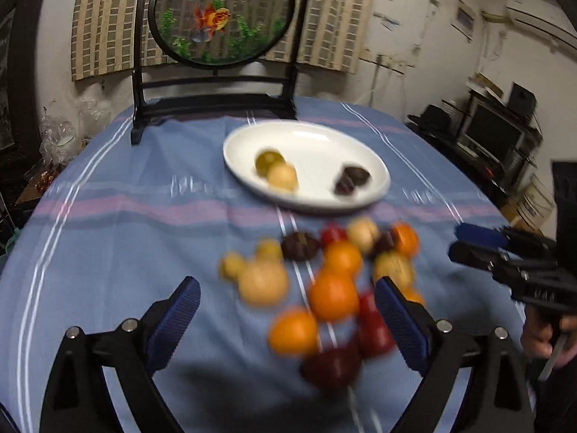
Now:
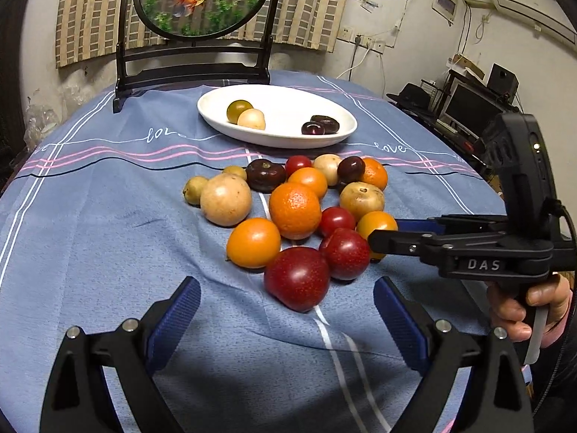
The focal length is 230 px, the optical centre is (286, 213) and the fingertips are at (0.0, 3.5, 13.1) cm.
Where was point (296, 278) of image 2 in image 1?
[333, 374]
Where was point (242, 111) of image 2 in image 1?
[272, 163]
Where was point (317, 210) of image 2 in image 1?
[354, 301]
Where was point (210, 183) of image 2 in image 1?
[249, 271]
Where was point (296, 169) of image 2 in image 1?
[331, 243]
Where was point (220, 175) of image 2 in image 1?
[256, 256]
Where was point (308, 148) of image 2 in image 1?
[341, 210]
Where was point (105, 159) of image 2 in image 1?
[127, 215]
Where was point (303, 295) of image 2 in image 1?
[339, 385]
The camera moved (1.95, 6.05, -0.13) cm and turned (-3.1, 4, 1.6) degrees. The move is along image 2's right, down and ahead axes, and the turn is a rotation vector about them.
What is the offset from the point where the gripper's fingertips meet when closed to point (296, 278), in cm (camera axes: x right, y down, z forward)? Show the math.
Same point in image 1: (333, 374)
Lens distortion: too large to triangulate
Depth by eye: about 12.9 cm
Right of the camera = (x - centre x) * depth / focal length = (296 - 286) * 12.9 / 230 = 0.6 cm
Down from the camera = (y - centre y) * depth / focal length = (278 - 213) * 12.9 / 230 = 3.6 cm
From the fingertips = (right, down, depth) - fingertips = (0.6, 3.6, 12.9) - (0.0, 3.5, 13.1) = (0.6, 0.1, -0.2) cm
Between the fingers? yes
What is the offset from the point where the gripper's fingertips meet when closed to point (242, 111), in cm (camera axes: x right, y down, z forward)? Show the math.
Same point in image 1: (272, 163)
Lens distortion: too large to triangulate
Depth by eye: about 29.1 cm
Right of the camera: about -6.1 cm
Down from the camera: about -14.1 cm
From the fingertips = (right, down, depth) - fingertips = (-6.1, -14.1, 29.1) - (0.0, 3.5, 13.1) = (-6.1, -17.6, 16.0) cm
Between the fingers? no
